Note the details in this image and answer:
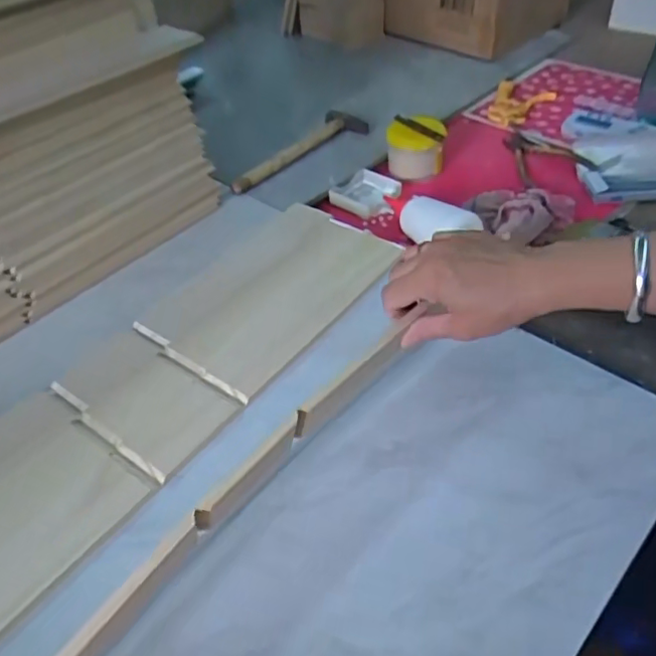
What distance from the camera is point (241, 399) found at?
0.541 meters

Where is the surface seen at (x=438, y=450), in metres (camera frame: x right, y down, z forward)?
(0.092, 0.102, 0.500)

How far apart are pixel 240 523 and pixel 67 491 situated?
0.153 metres

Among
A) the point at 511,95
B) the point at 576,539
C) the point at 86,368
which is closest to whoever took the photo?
the point at 576,539

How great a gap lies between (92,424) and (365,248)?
354mm

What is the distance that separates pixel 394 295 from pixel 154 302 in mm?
293

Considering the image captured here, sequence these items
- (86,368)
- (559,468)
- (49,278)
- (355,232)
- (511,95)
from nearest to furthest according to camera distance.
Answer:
1. (559,468)
2. (86,368)
3. (49,278)
4. (355,232)
5. (511,95)

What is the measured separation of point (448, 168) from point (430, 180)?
39 millimetres

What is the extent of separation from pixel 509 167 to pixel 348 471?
0.577 m

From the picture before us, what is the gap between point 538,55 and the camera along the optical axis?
1.104 meters

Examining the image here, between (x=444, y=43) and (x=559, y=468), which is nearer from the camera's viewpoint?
(x=559, y=468)

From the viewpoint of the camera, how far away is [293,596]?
41.6 centimetres

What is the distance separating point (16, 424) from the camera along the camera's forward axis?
1.770ft

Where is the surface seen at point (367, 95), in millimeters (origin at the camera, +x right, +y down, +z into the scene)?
(70, -409, 1048)

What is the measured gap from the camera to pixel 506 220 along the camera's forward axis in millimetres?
718

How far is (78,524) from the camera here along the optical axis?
18.42 inches

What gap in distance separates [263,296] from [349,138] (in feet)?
1.167

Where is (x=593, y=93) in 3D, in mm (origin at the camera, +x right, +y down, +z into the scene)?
(443, -393, 998)

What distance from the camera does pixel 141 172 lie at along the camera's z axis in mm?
678

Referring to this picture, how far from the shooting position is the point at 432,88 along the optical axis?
1.046 meters

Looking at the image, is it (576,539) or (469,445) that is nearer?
(576,539)

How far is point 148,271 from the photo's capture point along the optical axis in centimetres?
69.1

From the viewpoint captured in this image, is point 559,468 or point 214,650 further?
point 559,468
